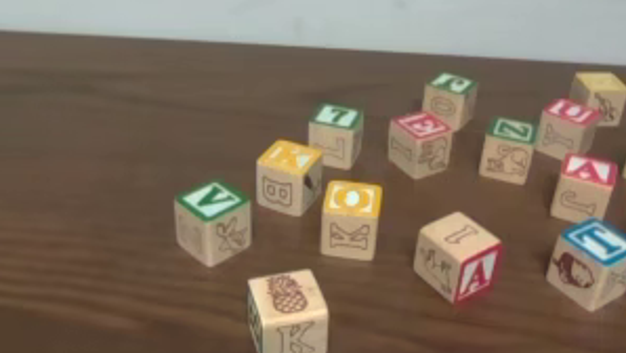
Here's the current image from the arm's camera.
Quick one: depth of the spot at 290,76, in millimeters? Number only.
561

Need depth of the spot at 148,152 from the camera. Report lengths in millimeters. Number only.
457

Length of the straight line joining the spot at 101,95 and the spot at 290,76, in millimeters? Number only.
151

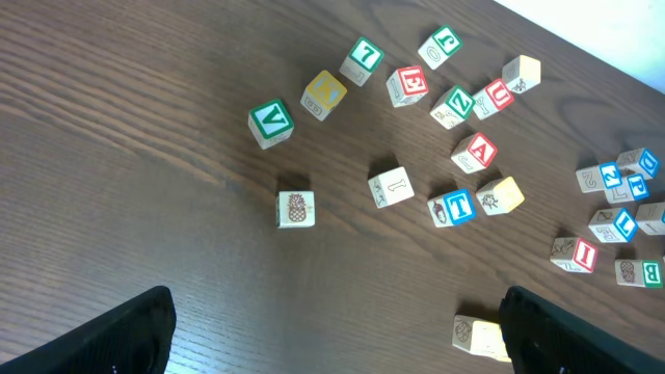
Quick one: depth of the spot at 544,259, in millimeters? Number only.
390

Need depth of the spot at 405,292 from the camera. Report lengths in millimeters. Number only.
336

Length of the straight line joining the spot at 296,217 and the spot at 405,292, in millimeters? Number only.
138

